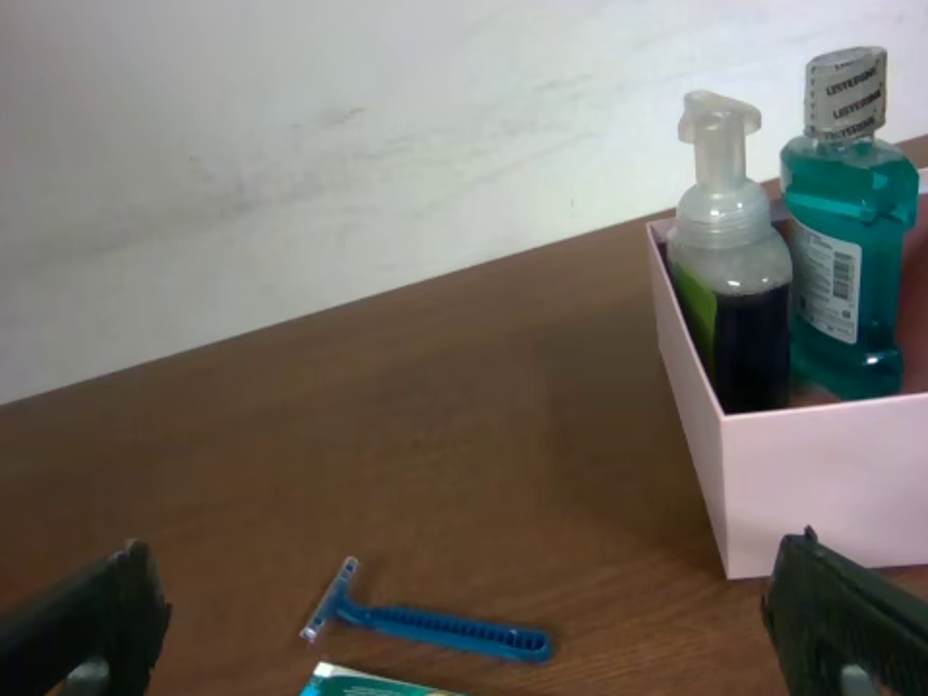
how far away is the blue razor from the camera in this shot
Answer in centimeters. 27.2cm.
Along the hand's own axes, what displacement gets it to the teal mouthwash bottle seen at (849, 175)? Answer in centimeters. Right by 16.8cm, up by 2.0cm and forward by 21.3cm.
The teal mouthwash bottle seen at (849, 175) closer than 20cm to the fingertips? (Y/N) N.
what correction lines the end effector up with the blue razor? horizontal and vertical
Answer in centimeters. Right by 0.8cm and down by 16.0cm.
